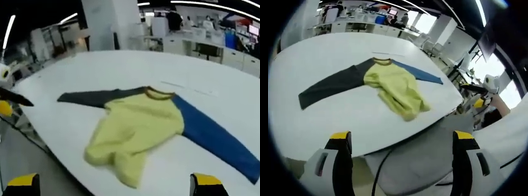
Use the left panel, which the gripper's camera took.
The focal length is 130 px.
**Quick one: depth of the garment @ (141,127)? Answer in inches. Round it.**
~15 inches

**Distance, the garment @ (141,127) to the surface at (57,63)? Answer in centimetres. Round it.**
~170 centimetres

